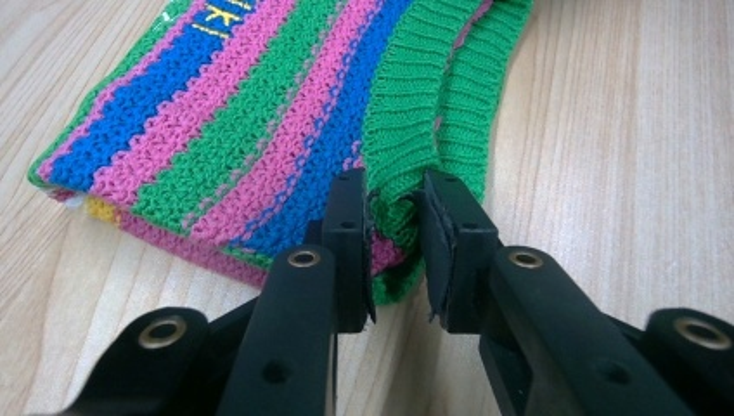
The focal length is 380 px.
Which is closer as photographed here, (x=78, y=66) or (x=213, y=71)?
(x=213, y=71)

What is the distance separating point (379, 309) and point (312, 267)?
0.040 m

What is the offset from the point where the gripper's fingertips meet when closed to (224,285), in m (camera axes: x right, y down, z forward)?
(-0.054, 0.021, 0.003)

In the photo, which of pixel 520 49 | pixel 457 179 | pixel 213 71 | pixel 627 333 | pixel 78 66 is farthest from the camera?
pixel 78 66

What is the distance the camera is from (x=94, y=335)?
0.113 metres

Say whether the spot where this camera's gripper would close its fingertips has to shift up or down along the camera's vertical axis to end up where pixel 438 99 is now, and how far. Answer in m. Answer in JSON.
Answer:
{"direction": "up", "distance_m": 0.036}

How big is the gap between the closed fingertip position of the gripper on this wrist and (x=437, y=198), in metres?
0.024

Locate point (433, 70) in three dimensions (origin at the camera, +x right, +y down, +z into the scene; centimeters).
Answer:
(2.1, -4.4, 11.9)

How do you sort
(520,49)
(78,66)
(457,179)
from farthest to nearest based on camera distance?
1. (78,66)
2. (520,49)
3. (457,179)

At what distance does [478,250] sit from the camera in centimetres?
7.5

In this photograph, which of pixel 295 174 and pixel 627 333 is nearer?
pixel 627 333

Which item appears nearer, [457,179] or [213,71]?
[457,179]

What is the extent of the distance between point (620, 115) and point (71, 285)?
0.189 metres

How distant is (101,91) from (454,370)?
128 millimetres

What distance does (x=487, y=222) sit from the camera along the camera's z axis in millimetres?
77

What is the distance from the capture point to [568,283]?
2.52 inches

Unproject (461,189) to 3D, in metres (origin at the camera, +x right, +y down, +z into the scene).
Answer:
(0.022, -0.004, 0.090)

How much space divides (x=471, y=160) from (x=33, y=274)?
148 mm

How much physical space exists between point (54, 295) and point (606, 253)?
0.558 ft

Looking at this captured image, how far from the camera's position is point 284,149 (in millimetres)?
108

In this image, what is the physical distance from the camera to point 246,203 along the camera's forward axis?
10.1 cm

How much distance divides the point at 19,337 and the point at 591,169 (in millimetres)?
185

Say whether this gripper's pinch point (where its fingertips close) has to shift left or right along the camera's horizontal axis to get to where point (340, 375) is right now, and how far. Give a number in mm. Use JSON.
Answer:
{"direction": "left", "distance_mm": 17}

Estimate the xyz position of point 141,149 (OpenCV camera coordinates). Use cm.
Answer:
(-6.2, -1.6, 10.3)

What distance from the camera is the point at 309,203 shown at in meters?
0.102

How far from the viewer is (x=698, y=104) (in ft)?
0.404

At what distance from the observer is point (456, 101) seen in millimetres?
119
